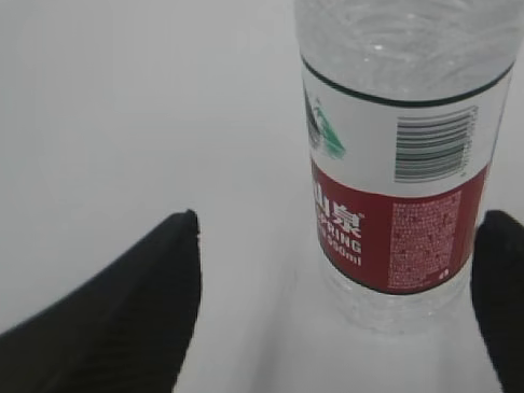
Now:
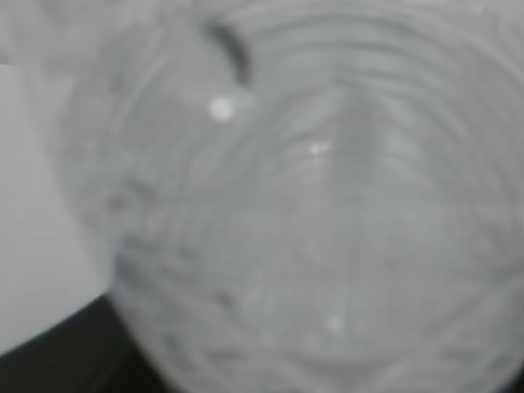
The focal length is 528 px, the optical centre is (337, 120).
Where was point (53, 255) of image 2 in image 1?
[85, 83]
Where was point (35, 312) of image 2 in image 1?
[76, 123]
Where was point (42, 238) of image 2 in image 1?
[73, 71]
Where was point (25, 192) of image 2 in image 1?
[50, 39]
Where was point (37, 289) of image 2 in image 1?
[75, 106]
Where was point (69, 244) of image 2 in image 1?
[99, 74]
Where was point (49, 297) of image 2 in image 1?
[87, 112]
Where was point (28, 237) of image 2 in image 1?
[60, 71]
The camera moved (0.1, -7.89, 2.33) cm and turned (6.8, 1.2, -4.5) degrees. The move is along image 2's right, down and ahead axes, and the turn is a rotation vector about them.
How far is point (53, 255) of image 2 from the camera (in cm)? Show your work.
Same point in image 1: (85, 83)
Lens distortion: small
Corrected for the turn = (85, 83) rotated by (-6.8, -1.2, 4.5) degrees = (73, 125)
Disparity in y = 125 - 255 = -130 px
Pixels from centre = 125 - 120 = 5 px
Depth = (focal length * move down - pixels from centre * move ahead) / disparity = (528 * (-7.89) - 5 * 2.33) / (-130) = (-4165.92 - 11.65) / (-130) = -4177.57 / (-130) = 32.1 cm
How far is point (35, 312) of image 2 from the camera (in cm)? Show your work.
Same point in image 1: (76, 123)
Lens distortion: small
Corrected for the turn = (76, 123) rotated by (-6.8, -1.2, 4.5) degrees = (59, 165)
Disparity in y = 165 - 312 = -147 px
Pixels from centre = 165 - 120 = 45 px
Depth = (focal length * move down - pixels from centre * move ahead) / disparity = (528 * (-7.89) - 45 * 2.33) / (-147) = (-4165.92 - 104.85) / (-147) = -4270.77 / (-147) = 29.1 cm
